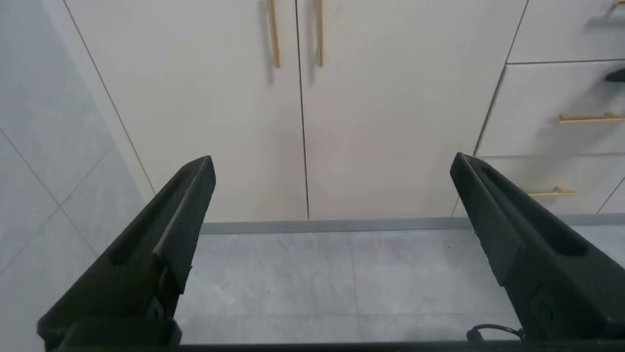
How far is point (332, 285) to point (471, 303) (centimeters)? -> 38.8 cm.
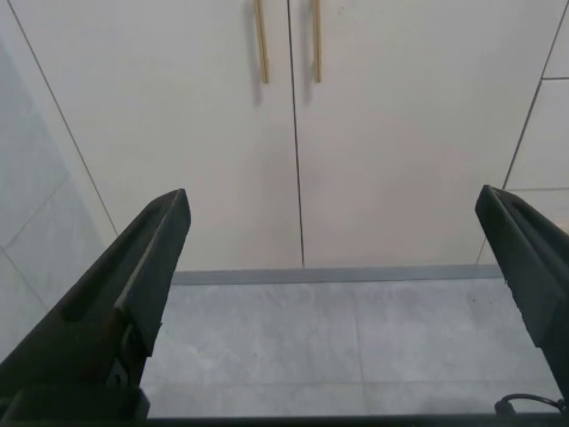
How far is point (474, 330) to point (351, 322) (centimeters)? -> 30.3 cm.
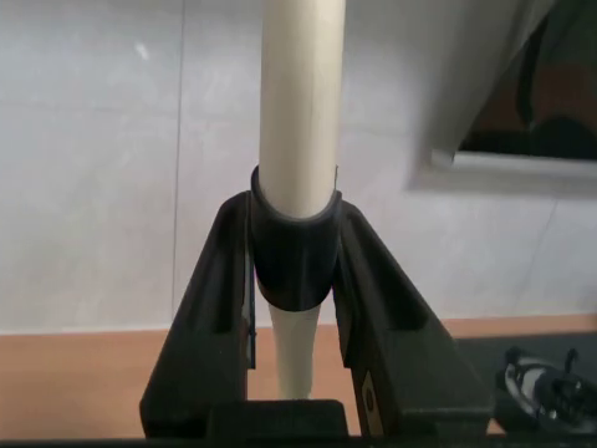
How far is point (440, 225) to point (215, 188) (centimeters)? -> 46.4 cm.
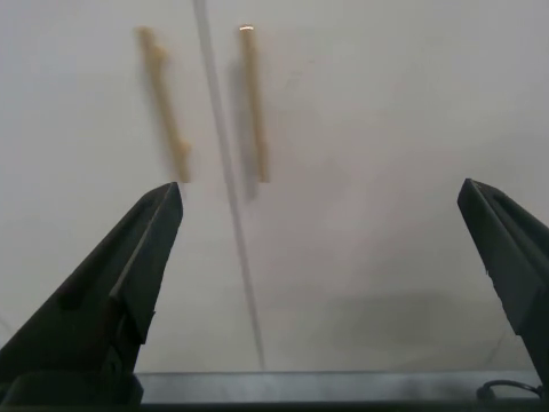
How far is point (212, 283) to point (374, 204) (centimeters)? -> 25.8 cm.
